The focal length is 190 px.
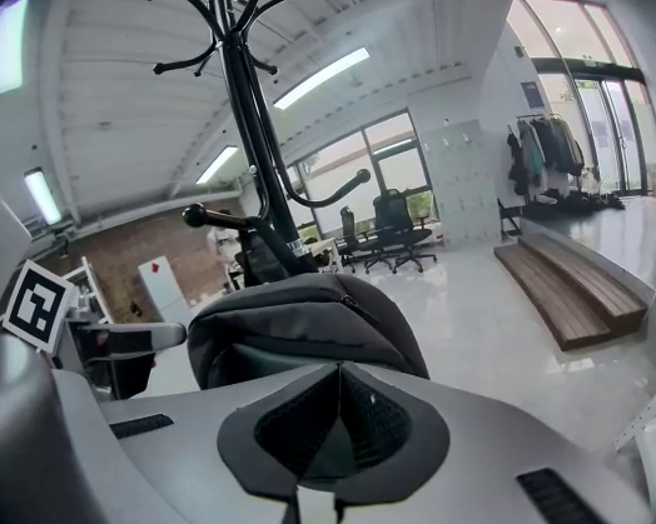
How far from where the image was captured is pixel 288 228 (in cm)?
26.8

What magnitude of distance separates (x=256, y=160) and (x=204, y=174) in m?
3.463

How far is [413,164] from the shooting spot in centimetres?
296.9

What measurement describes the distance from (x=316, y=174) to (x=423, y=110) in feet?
7.934

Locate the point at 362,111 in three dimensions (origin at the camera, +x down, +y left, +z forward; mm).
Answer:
(-2641, -563, 2812)

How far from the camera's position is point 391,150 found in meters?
3.077

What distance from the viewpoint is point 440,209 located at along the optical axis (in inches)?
97.95

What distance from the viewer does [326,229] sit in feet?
13.940

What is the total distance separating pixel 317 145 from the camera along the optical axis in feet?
11.672

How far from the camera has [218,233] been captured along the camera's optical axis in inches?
83.71

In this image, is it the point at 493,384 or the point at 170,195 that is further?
the point at 170,195

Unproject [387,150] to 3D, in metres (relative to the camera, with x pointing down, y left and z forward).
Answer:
(-2.056, -1.060, 3.109)

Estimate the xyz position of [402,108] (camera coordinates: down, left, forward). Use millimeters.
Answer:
(-2658, -1223, 2608)

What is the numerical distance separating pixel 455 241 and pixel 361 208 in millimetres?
1886

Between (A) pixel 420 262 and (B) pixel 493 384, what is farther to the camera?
(A) pixel 420 262

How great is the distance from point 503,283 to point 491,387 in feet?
3.803

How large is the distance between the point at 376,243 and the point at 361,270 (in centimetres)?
52.7

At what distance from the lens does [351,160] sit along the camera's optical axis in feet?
11.445

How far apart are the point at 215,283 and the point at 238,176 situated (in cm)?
266.0

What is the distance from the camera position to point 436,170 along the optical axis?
2344 millimetres

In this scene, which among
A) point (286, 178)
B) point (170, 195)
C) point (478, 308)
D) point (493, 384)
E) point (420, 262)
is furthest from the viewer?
point (170, 195)

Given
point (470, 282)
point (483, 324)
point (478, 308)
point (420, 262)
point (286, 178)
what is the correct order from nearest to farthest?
point (286, 178), point (483, 324), point (478, 308), point (470, 282), point (420, 262)

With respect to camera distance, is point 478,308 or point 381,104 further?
point 381,104
